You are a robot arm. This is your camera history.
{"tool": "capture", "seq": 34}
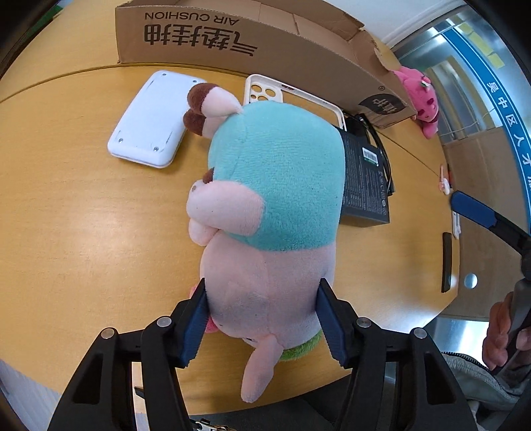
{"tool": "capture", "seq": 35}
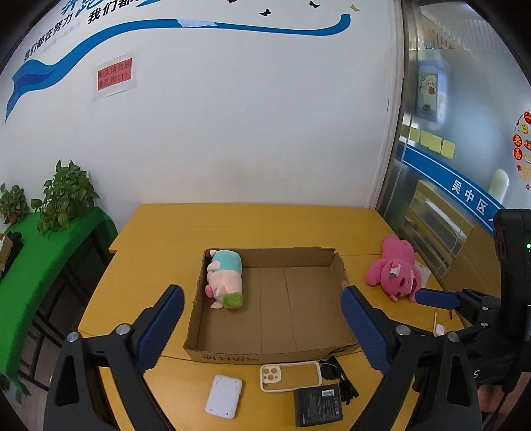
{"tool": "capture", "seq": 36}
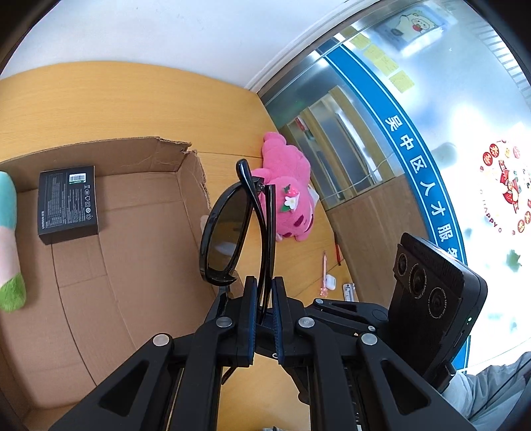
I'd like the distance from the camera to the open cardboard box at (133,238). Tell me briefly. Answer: The depth is 27.7cm.
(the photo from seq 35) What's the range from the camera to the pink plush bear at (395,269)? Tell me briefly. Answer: Around 56.4cm.
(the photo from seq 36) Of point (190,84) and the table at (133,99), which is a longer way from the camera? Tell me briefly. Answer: Point (190,84) is more distant.
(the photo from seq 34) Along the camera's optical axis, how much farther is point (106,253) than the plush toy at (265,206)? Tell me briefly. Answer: I'd say 4.0cm.
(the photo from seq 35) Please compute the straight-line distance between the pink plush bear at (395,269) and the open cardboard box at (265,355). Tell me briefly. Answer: I get 48.7cm.
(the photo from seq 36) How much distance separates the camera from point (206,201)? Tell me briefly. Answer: Close to 31.6cm.
